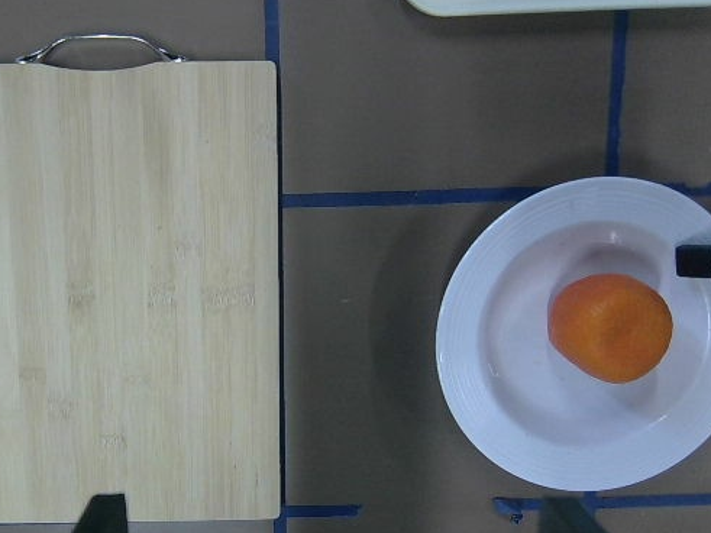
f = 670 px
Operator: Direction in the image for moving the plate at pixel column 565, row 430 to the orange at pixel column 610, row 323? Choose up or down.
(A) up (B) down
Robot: A
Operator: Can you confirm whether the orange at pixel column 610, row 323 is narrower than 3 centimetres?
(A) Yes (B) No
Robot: B
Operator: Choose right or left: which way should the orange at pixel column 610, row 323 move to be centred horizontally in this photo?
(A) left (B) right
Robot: A
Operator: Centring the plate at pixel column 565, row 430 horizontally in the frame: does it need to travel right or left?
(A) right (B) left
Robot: B
